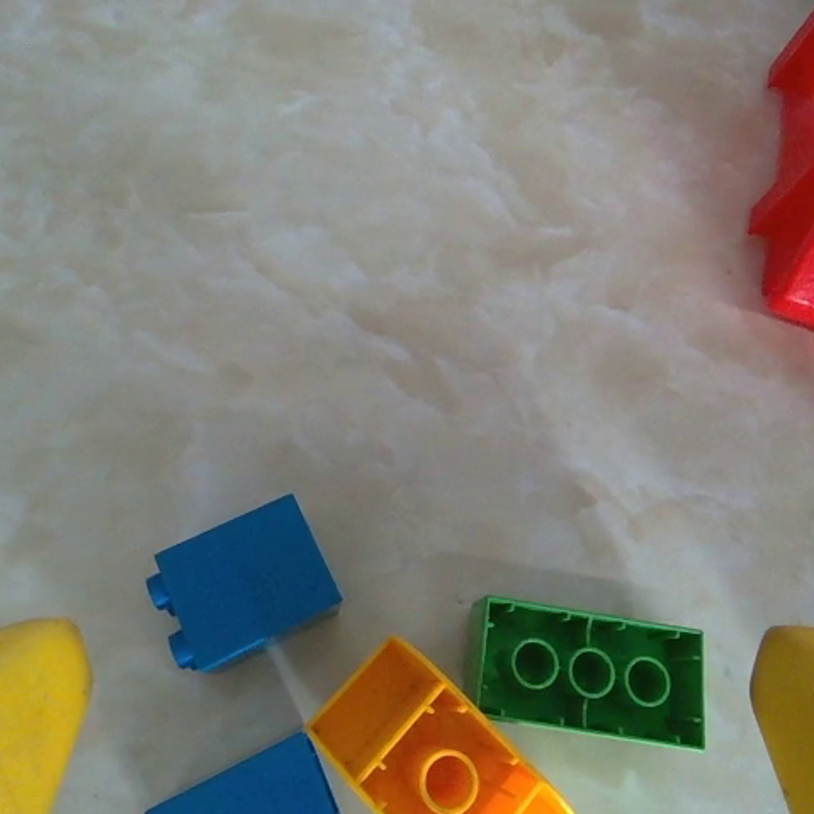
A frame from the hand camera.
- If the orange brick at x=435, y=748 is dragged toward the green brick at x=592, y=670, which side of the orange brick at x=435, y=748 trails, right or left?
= left
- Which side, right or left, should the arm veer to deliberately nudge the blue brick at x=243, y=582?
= left
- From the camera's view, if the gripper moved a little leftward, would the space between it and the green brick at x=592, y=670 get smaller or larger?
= larger
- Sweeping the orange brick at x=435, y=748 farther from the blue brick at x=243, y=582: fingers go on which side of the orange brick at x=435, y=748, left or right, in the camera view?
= left
